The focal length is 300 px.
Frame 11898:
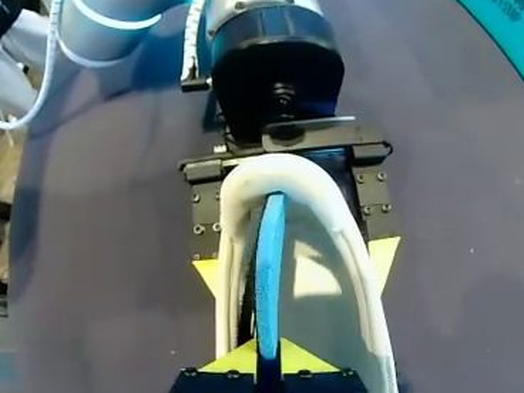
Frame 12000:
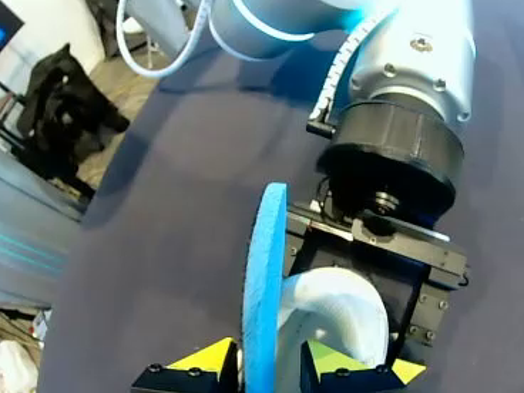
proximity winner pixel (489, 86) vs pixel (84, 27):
pixel (489, 86)
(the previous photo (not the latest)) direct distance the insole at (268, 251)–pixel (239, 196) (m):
0.021
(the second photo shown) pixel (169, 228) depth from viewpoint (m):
0.288
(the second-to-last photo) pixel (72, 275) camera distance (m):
0.234
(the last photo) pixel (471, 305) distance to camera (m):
0.171
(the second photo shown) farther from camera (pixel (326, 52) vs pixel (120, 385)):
pixel (326, 52)
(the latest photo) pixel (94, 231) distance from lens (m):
0.326
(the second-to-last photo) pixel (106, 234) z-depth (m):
0.242
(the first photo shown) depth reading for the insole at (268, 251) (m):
0.096
